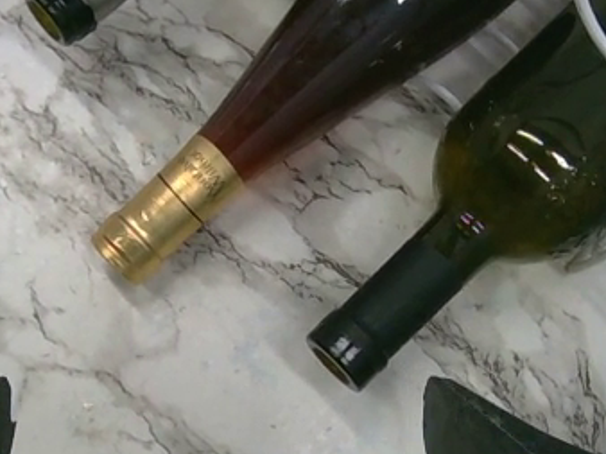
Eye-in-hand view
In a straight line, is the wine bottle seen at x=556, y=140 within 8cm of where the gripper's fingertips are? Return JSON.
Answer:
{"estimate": false}
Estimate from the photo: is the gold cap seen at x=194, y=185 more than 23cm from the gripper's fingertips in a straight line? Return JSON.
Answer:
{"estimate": false}
